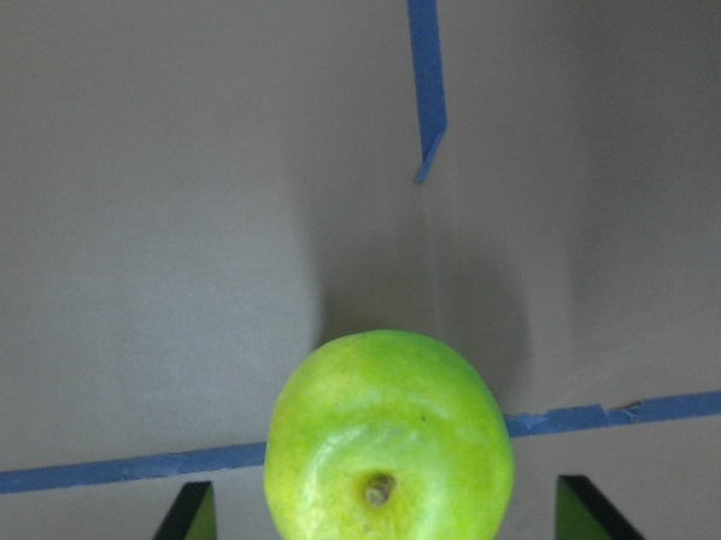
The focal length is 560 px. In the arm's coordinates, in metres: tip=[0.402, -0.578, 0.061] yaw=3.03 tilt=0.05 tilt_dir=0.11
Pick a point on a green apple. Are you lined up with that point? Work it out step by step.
Green apple: pixel (390, 461)
Where the gripper would land: (381, 489)
Error right in the image ~ 0.003 m
Error up in the image ~ 0.009 m
Image right, in the arm's axes = (cos(yaw), sin(yaw)) = (cos(3.03), sin(3.03)) = (-0.994, 0.111)
Image up, in the arm's axes = (-sin(yaw), cos(yaw)) = (-0.111, -0.994)
Move = error right * image right + error up * image up = 0.003 * (-0.994, 0.111) + 0.009 * (-0.111, -0.994) = (-0.004, -0.009) m
New position = tip + move = (0.402, -0.578) + (-0.004, -0.009) = (0.398, -0.587) m
Distance to move = sqrt((-0.004)**2 + (-0.009)**2) = 0.010 m
Lined up (within 0.02 m)? 0.010 < 0.02, so yes
